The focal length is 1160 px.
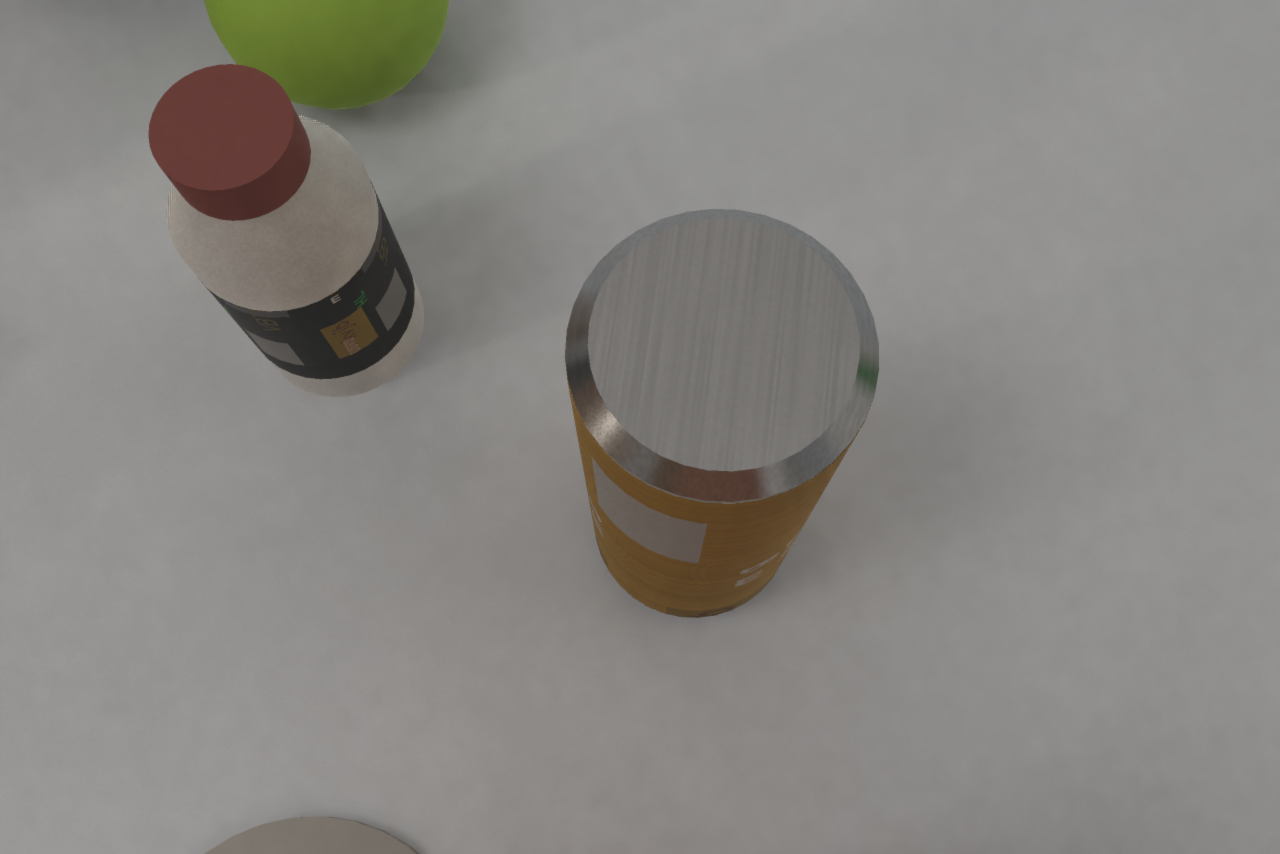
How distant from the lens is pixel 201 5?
1.219 feet

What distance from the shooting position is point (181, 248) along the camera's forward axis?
264 mm

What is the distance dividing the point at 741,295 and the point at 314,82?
0.600 ft

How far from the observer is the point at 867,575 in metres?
0.315

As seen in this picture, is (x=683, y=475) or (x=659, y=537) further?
(x=659, y=537)

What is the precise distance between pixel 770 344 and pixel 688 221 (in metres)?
0.026

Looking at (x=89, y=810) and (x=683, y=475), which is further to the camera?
(x=89, y=810)

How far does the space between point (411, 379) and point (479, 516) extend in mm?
46

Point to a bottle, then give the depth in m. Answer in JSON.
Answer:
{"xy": [285, 231], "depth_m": 0.254}

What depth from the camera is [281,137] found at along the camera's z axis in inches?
9.42

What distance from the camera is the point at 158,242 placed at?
34.6 centimetres

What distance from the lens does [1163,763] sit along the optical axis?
30.0cm

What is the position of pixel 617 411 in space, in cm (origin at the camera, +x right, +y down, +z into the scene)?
(-0.4, -0.3, 18.8)

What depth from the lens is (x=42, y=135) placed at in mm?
357

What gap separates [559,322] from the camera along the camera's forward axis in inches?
13.30

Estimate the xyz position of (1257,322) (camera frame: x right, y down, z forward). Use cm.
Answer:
(17.9, -3.0, 33.7)

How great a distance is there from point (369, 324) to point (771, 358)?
0.466 ft

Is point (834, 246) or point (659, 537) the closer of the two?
point (659, 537)
